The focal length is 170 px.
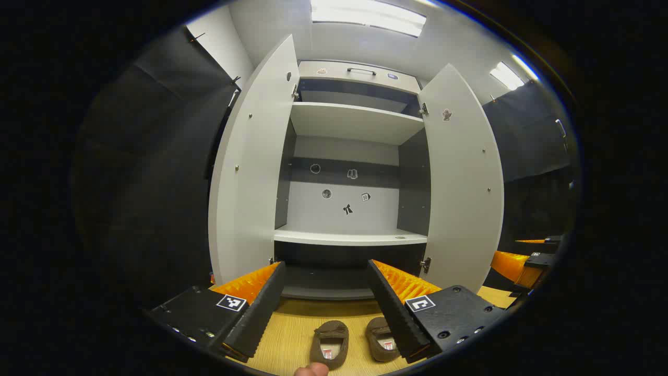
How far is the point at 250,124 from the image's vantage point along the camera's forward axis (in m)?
0.245

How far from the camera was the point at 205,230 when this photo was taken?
2.244 ft

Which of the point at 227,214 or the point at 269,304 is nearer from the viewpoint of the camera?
the point at 269,304

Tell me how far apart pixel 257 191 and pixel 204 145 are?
728mm

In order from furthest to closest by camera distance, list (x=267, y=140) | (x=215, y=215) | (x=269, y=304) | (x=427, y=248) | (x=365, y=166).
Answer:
(x=365, y=166) → (x=427, y=248) → (x=267, y=140) → (x=215, y=215) → (x=269, y=304)

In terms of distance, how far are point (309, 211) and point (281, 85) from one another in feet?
1.930

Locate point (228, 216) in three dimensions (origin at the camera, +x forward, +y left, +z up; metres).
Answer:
(0.202, 0.149, -0.044)

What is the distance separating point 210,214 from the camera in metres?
0.170

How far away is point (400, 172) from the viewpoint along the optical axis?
0.778 metres

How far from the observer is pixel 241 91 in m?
0.199

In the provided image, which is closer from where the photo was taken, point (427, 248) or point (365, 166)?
point (427, 248)

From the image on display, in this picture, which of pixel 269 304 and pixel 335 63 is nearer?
pixel 269 304

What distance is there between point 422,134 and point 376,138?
0.230 metres

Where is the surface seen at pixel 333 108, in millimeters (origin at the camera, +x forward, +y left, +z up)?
(520, -3, 320)

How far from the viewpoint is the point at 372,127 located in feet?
2.056

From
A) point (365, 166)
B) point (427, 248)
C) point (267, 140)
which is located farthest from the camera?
point (365, 166)

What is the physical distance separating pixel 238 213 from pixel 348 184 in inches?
22.97

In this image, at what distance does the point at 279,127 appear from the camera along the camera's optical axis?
0.425 metres

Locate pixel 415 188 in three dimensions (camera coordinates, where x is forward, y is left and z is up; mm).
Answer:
(640, -347, 5)

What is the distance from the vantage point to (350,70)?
1.857ft

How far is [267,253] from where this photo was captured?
380 mm

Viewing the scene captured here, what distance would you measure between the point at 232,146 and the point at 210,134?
0.832 metres

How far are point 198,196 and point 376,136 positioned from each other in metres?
0.951
